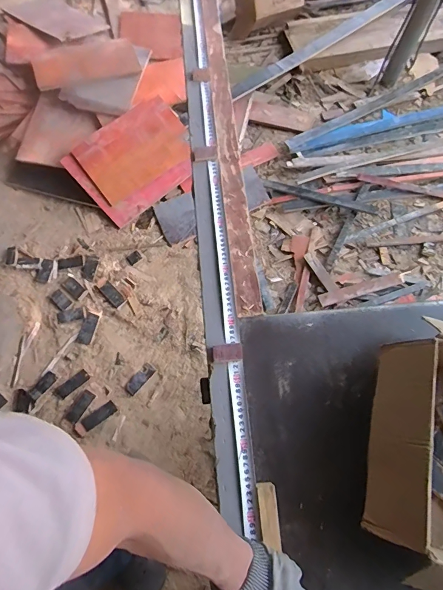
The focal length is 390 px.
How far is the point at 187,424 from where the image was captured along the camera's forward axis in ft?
4.437

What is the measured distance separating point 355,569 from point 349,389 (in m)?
0.254

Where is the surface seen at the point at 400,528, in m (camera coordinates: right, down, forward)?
(0.227, 0.296, 0.482)

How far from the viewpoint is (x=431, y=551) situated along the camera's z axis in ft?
1.483

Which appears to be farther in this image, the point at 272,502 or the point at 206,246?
the point at 206,246

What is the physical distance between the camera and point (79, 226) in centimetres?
163.3

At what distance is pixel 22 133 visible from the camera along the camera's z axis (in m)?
1.703

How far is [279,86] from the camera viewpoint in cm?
187.2

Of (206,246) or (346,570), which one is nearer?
(346,570)

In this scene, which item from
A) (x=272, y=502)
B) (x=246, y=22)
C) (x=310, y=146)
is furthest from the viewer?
(x=246, y=22)

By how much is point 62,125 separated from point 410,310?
1585mm

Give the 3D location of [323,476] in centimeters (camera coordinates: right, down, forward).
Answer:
(16.0, 28.4, 59.9)

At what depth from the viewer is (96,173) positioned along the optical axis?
164.7cm

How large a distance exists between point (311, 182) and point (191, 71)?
32.18 inches

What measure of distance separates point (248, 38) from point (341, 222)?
1163 mm

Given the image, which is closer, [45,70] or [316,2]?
[45,70]

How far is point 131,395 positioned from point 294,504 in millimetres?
900

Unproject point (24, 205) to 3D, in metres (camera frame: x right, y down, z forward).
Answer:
(-0.830, -0.378, 1.674)

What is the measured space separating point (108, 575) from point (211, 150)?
1167 millimetres

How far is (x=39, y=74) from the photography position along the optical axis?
5.756 ft

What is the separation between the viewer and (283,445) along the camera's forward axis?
2.064 feet

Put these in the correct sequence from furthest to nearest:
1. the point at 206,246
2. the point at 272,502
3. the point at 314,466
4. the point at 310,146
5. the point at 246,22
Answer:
the point at 246,22 > the point at 310,146 > the point at 206,246 > the point at 314,466 > the point at 272,502

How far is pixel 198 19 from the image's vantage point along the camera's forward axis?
3.166 ft
